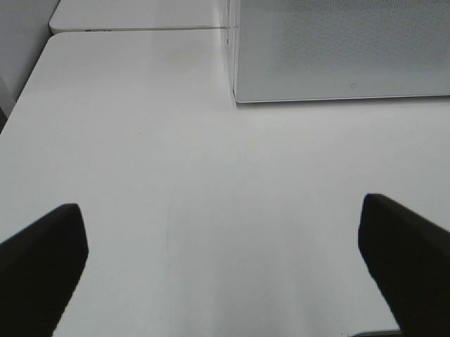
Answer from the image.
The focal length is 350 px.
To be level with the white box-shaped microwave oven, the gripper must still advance thirty-nine centimetres.
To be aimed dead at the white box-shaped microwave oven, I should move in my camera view up.
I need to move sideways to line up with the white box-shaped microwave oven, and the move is eleven centimetres right.
